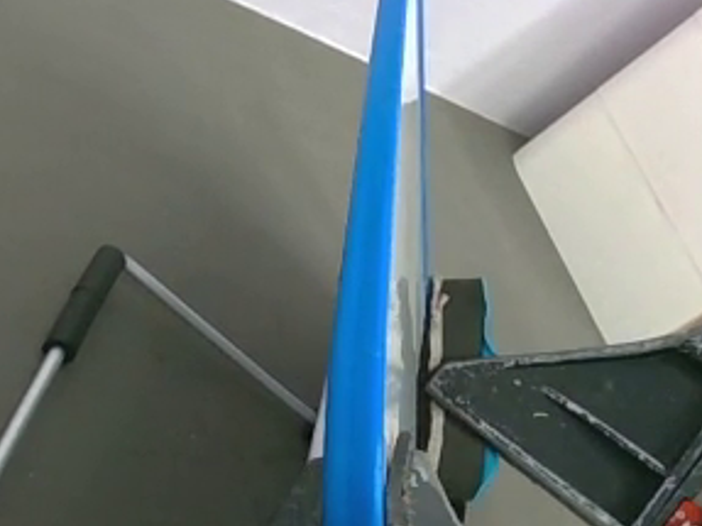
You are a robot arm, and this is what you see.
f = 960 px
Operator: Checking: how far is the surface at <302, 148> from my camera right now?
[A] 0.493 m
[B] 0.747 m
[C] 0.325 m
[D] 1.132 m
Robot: [A]
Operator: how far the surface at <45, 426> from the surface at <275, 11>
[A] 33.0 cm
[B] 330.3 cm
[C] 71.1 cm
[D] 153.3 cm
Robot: [A]
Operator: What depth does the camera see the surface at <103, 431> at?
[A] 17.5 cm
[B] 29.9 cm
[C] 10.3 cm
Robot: [B]
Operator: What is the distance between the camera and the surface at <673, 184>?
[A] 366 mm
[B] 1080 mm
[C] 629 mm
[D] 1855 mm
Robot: [C]
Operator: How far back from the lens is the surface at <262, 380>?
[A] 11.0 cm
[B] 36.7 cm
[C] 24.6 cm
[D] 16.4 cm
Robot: [B]
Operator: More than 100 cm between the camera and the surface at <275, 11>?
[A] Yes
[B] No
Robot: [B]
